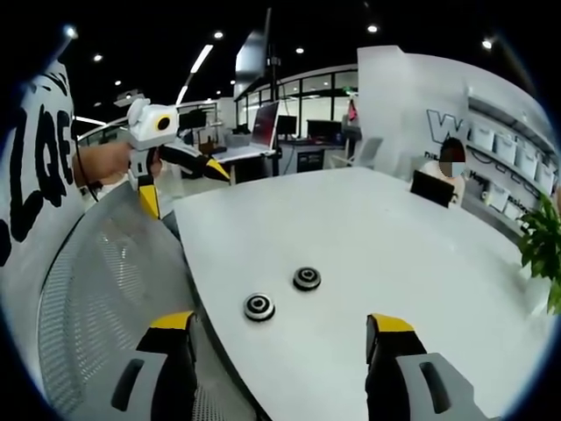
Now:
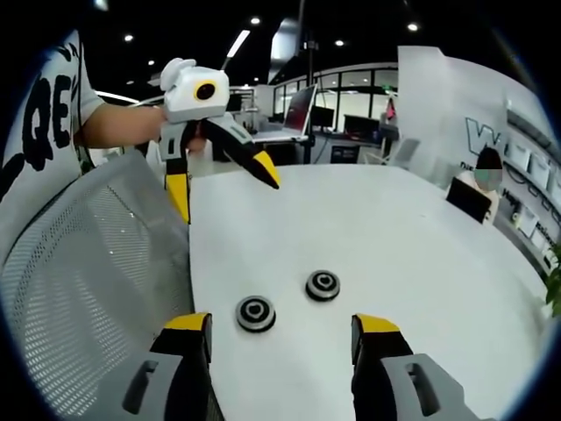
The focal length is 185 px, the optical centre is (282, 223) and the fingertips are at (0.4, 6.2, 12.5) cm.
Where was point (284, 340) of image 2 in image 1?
[285, 327]
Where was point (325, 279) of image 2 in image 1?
[308, 273]
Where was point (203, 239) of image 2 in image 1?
[197, 252]
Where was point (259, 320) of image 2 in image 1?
[262, 311]
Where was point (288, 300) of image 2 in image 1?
[281, 293]
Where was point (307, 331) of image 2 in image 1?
[301, 315]
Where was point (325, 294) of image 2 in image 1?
[310, 284]
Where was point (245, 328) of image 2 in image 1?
[252, 318]
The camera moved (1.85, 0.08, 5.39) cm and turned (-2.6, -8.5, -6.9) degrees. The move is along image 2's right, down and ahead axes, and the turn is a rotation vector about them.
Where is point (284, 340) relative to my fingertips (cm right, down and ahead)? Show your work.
Match in image 1: (285, 327)
Lens distortion: too large to triangulate
Depth by eye: about 16.9 cm
Right of the camera: about 0.2 cm
Down from the camera: about 12.6 cm
Offset = (right, down, depth) - fingertips = (0.2, 12.6, 16.9) - (0.4, 6.2, 12.5) = (-0.2, 6.4, 4.4) cm
If I closed now, would that point be between the fingertips? no
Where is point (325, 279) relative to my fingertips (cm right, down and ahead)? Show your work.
Match in image 1: (308, 273)
Lens distortion: small
Corrected for the turn = (308, 273) rotated by (2.6, 8.5, 6.9) degrees = (330, 270)
Parallax in y = 270 - 279 = -9 px, too small to triangulate
Depth by eye: about 22.1 cm
Right of the camera: about 5.4 cm
Down from the camera: about 7.1 cm
Offset = (right, down, depth) - fingertips = (5.4, 7.1, 22.1) - (0.4, 6.2, 12.5) = (5.0, 0.9, 9.6) cm
If I closed now, would that point be between the fingertips? no
